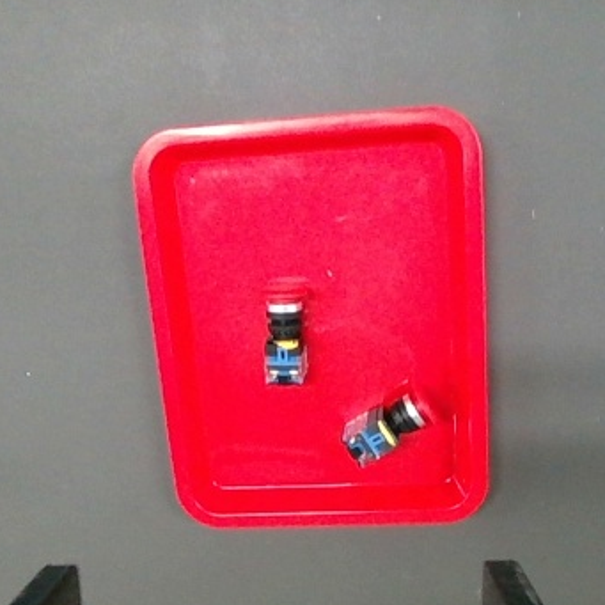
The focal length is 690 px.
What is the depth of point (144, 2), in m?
0.525
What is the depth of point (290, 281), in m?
0.567
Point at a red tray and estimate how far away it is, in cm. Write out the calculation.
Location: (352, 203)
Edge pixels: (303, 120), (334, 523)
Span in pixels = sqrt((334 - 303)^2 + (523 - 120)^2) = 404 px
True span ≈ 33.0 cm
Depth = focal length * true span / span in pixels = 690 * 33.0 / 404 = 56.4 cm
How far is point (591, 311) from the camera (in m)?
0.550
